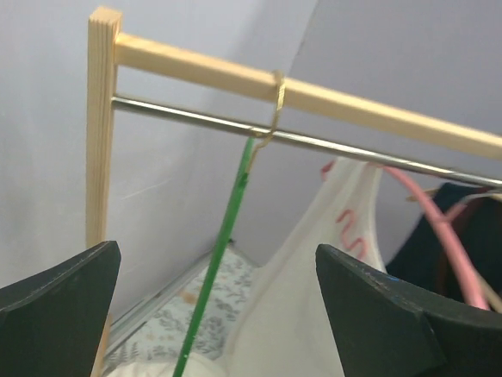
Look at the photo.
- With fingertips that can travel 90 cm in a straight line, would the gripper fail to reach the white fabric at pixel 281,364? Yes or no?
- No.
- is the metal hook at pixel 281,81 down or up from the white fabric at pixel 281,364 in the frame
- Up.
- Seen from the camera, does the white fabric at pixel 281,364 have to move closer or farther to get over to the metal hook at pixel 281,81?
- Closer.
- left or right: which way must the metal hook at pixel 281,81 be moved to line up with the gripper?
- Left.
